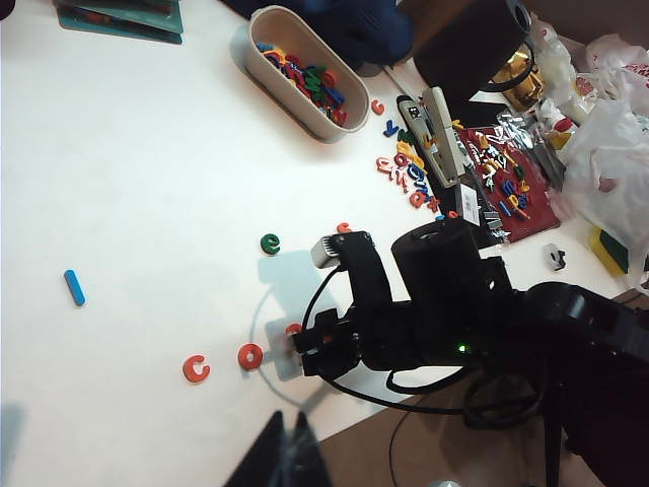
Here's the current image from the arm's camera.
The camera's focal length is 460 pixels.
pixel [32, 208] depth (from camera): 39.9 centimetres.
pixel [282, 55] distance from lens: 63.5 centimetres.
distance from camera to pixel [392, 416]: 154.0 centimetres.
measured distance pixel [32, 208] to pixel [322, 316]: 26.8 centimetres.
pixel [281, 314] depth estimate: 50.3 centimetres.
